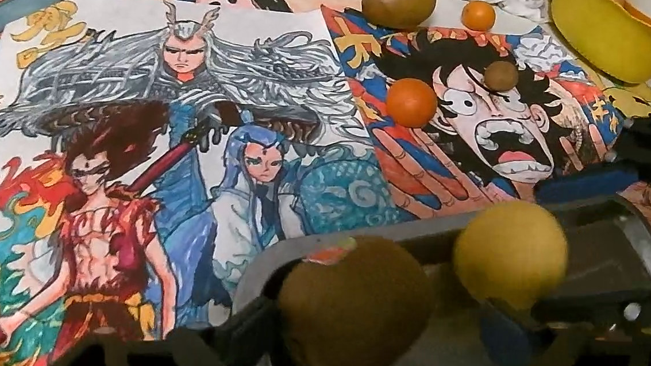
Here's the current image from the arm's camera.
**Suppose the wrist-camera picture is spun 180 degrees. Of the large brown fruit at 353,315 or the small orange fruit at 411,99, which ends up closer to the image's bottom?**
the small orange fruit

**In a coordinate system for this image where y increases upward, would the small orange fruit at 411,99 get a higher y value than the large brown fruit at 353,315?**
yes

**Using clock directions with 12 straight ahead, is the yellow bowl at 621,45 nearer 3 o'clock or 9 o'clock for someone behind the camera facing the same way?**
3 o'clock

